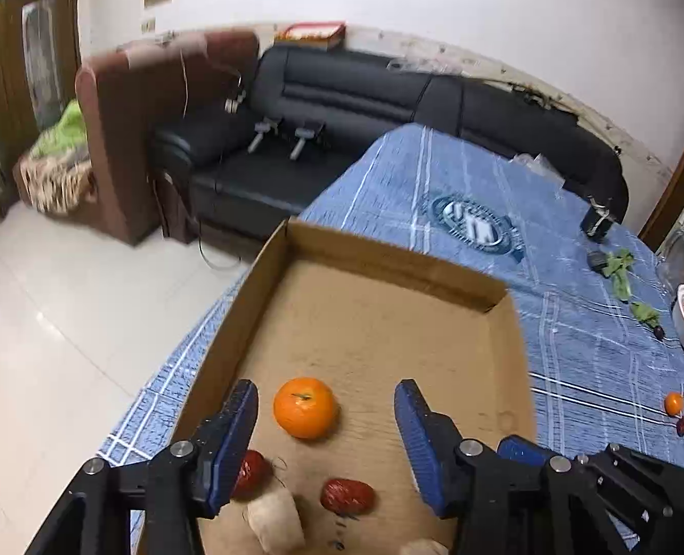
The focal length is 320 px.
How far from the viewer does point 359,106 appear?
3.991 ft

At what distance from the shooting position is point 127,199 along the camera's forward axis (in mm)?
1138

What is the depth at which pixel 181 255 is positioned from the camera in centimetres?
132.5

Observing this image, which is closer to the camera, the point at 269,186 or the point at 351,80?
the point at 269,186

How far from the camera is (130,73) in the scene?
800 millimetres

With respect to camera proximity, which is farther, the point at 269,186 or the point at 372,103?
the point at 372,103

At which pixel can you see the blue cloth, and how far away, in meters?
[585, 328], 0.286 meters

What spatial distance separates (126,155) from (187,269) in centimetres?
58.8

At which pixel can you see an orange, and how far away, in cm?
(303,408), 15.6 cm

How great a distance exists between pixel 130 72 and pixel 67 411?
1.291 m

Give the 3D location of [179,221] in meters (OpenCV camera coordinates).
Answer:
(-0.731, -0.266, 1.283)

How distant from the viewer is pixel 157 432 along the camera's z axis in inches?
6.12

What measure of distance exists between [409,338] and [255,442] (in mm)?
135

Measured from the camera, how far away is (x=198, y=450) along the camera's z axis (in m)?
0.071

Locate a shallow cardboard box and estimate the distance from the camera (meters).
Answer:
(246, 312), 0.204 meters

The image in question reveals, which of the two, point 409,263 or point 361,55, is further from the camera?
point 361,55

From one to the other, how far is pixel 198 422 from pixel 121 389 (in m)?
1.039

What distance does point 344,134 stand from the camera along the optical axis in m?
1.241

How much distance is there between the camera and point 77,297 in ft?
3.536

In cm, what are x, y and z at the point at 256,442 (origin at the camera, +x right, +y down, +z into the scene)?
(-5.0, 9.6, 16.2)
